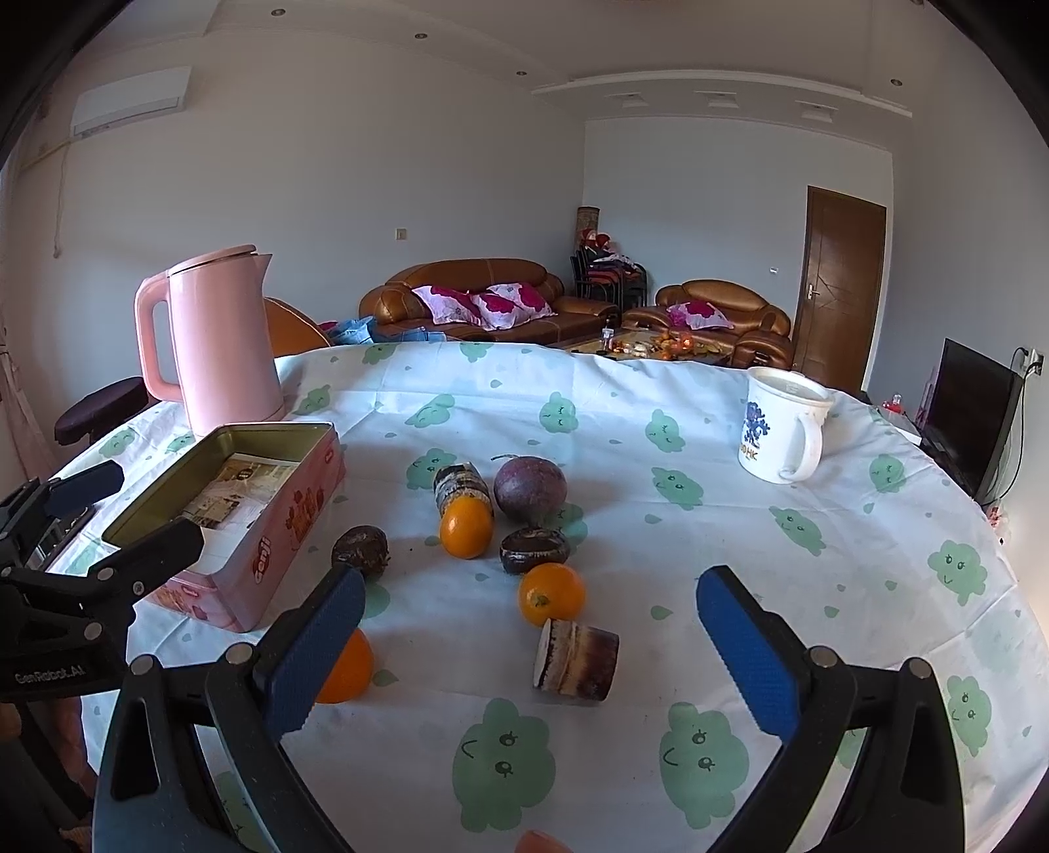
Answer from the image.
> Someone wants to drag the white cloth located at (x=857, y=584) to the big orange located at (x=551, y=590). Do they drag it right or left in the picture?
Left
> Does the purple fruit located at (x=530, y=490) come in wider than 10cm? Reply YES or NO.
NO
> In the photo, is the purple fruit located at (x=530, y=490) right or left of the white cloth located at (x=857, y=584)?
Left
